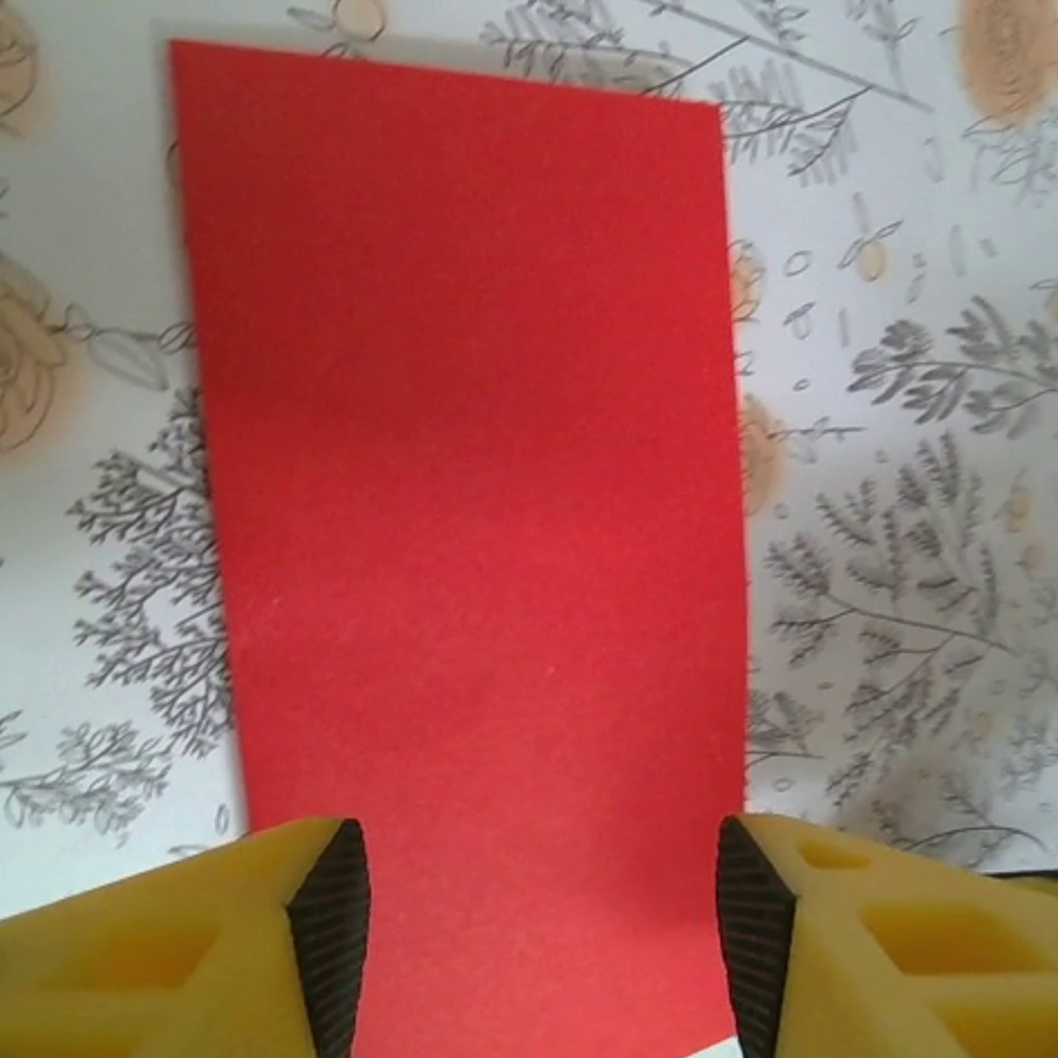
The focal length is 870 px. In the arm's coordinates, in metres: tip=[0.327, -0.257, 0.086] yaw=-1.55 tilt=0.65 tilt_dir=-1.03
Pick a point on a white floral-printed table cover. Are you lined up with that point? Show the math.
White floral-printed table cover: pixel (983, 184)
Going straight down, the gripper lands at: (323, 688)
Offset right in the picture ≈ 0.184 m
Offset up in the picture ≈ 0.103 m
Picture right, in the arm's axes = (cos(yaw), sin(yaw)) = (cos(-1.55), sin(-1.55)) = (0.021, -1.000)
Picture up, in the arm's axes = (-sin(yaw), cos(yaw)) = (1.000, 0.021)
Move = offset right × picture right + offset up × picture up = 0.184 × (0.021, -1.000) + 0.103 × (1.000, 0.021) = (0.107, -0.182) m
Goal = tip + move = (0.327, -0.257) + (0.107, -0.182) = (0.434, -0.439) m
Length of the move = √(0.107² + (-0.182)²) = 0.211 m
Lined up (within 0.02 m)? 0.211 ≥ 0.02, so no
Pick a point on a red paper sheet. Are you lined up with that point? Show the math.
Red paper sheet: pixel (461, 274)
Going straight down, the gripper lands at: (323, 688)
Offset right in the picture ≈ 0.028 m
Offset up in the picture ≈ 0.070 m
Picture right, in the arm's axes = (cos(yaw), sin(yaw)) = (cos(-1.55), sin(-1.55)) = (0.021, -1.000)
Picture up, in the arm's axes = (-sin(yaw), cos(yaw)) = (1.000, 0.021)
Move = offset right × picture right + offset up × picture up = 0.028 × (0.021, -1.000) + 0.070 × (1.000, 0.021) = (0.071, -0.027) m
Goal = tip + move = (0.327, -0.257) + (0.071, -0.027) = (0.398, -0.284) m
Length of the move = √(0.071² + (-0.027)²) = 0.076 m
Lined up (within 0.02 m)? 0.076 ≥ 0.02, so no
